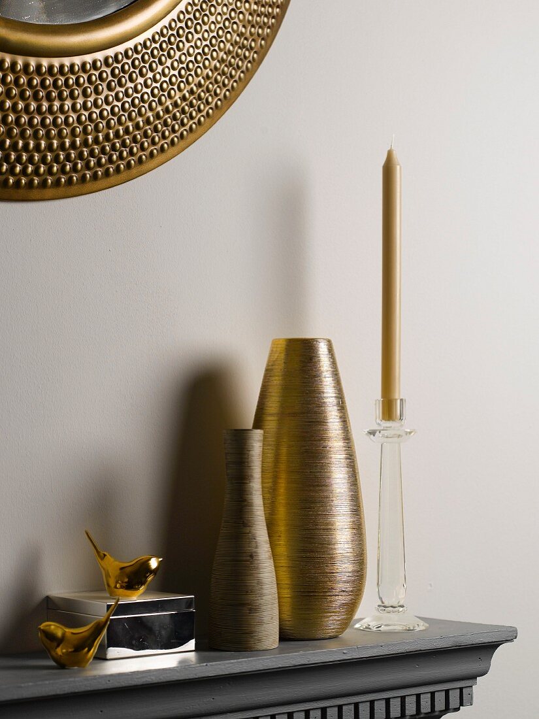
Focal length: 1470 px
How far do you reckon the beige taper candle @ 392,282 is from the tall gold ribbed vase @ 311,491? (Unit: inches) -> 10.7 in
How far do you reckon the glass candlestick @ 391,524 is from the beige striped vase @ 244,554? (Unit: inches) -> 8.8 in
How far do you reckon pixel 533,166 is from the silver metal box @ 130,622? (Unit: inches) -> 34.9 in
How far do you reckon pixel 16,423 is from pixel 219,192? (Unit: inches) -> 14.2 in
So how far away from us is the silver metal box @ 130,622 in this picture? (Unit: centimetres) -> 145.0 cm
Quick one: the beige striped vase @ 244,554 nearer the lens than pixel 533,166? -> Yes
